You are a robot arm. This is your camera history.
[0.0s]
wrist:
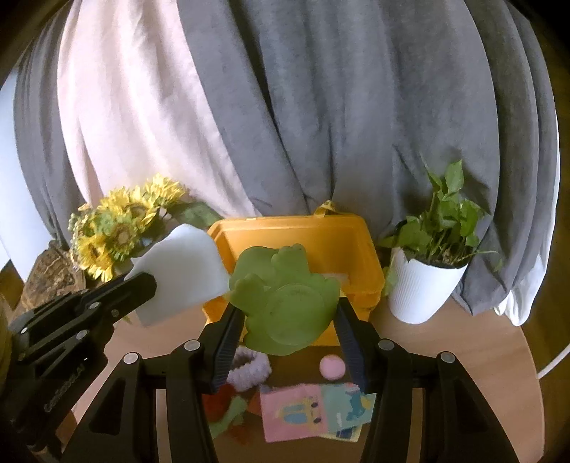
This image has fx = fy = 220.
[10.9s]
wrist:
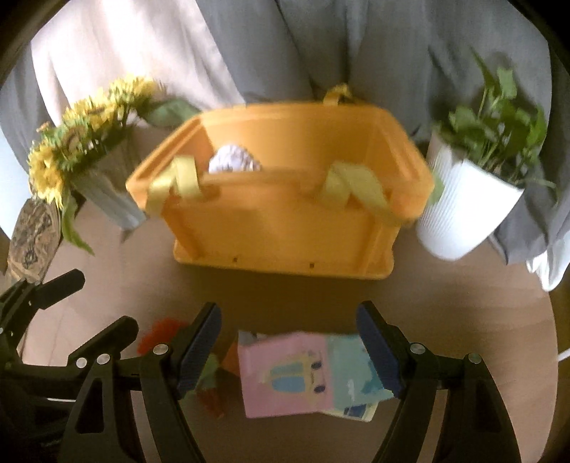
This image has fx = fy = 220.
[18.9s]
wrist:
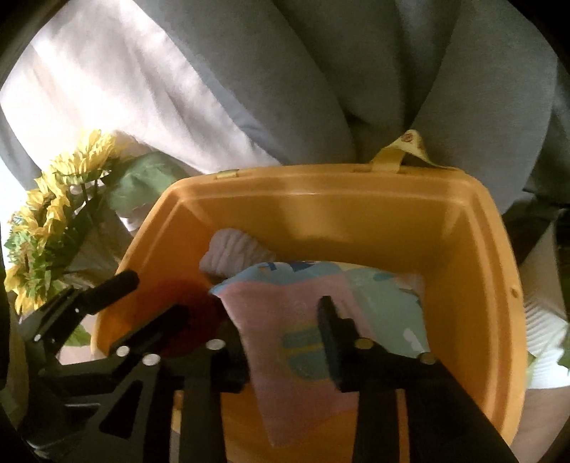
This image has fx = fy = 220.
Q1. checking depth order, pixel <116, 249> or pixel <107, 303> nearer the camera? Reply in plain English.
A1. Looking at pixel <116, 249> and pixel <107, 303>, the camera sits closer to pixel <107, 303>.

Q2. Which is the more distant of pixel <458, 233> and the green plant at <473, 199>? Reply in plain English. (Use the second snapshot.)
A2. Comparing the green plant at <473, 199> and pixel <458, 233>, the more distant object is pixel <458, 233>.

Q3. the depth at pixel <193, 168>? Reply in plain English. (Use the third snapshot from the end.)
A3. The distance between the lens and pixel <193, 168> is 0.394 metres.

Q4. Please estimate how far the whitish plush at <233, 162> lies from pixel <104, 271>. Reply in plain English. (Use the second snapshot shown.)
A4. The distance from the whitish plush at <233, 162> to pixel <104, 271> is 0.304 metres.

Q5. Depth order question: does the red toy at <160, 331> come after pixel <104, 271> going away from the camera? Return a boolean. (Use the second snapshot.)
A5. false

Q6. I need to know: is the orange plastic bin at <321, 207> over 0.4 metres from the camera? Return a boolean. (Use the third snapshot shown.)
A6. false

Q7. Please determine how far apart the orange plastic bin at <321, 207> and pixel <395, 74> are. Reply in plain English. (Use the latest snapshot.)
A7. The estimated distance from pixel <395, 74> to the orange plastic bin at <321, 207> is 0.124 metres.

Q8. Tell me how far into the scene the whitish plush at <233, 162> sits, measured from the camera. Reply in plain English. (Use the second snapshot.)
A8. The whitish plush at <233, 162> has a depth from the camera of 0.291 metres.

